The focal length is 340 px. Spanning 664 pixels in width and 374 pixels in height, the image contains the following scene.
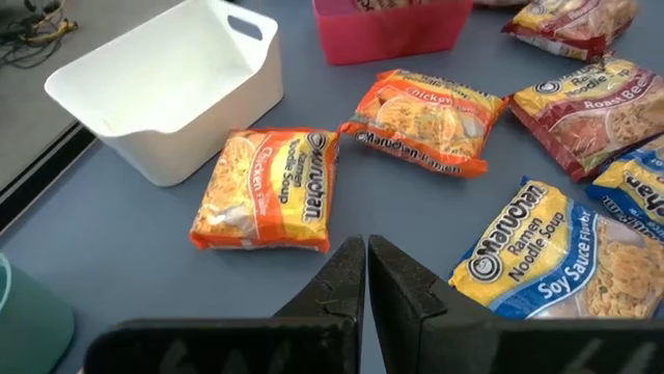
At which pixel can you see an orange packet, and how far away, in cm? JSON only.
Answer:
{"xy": [268, 191], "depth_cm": 27.1}

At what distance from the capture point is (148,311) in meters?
0.26

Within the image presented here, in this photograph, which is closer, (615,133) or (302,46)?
(615,133)

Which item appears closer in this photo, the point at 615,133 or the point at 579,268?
the point at 579,268

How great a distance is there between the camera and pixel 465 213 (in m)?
0.29

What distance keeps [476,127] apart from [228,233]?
0.23m

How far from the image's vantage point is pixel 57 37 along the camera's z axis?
2.15 metres

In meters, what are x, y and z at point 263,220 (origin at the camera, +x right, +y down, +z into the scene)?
(-0.055, 0.023, 0.258)

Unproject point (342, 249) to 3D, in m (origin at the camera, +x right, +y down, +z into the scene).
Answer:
(0.002, 0.016, 0.093)

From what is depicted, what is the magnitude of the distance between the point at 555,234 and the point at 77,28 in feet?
9.62

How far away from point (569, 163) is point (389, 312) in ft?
0.98

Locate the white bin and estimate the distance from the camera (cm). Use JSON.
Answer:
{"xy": [166, 77], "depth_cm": 38.3}

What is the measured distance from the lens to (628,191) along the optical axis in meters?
0.26

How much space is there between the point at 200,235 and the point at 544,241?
254 mm

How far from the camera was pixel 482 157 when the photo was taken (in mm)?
320

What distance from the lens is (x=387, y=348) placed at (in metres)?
0.08

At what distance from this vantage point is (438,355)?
5.1 cm

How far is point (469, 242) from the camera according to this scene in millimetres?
270

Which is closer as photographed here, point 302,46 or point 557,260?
point 557,260
